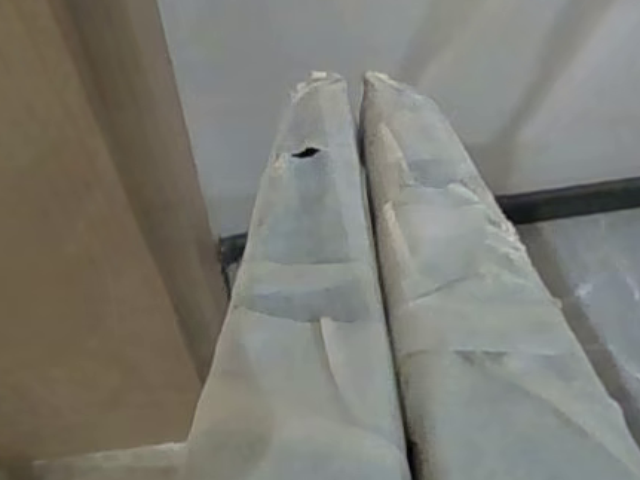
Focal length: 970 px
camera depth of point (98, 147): 0.31 metres.
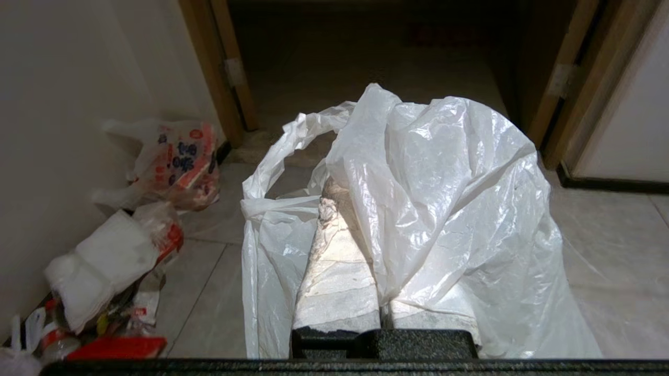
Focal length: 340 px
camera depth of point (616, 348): 0.70 metres.
